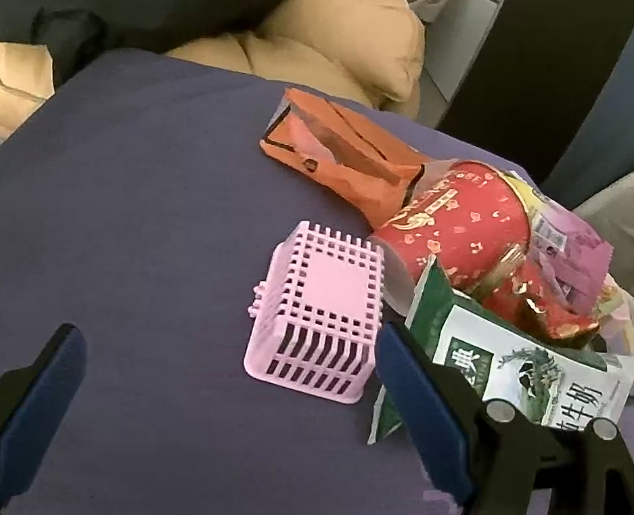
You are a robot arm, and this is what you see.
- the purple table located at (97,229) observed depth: 20.0 cm
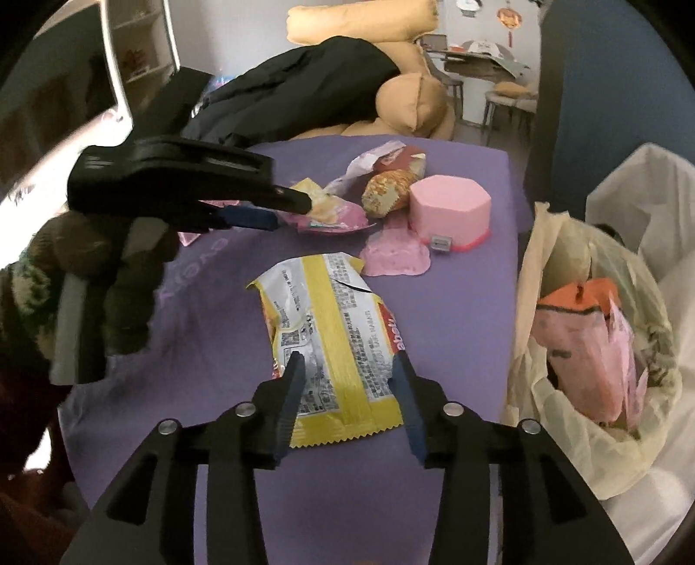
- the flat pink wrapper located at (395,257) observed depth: 18.6 cm
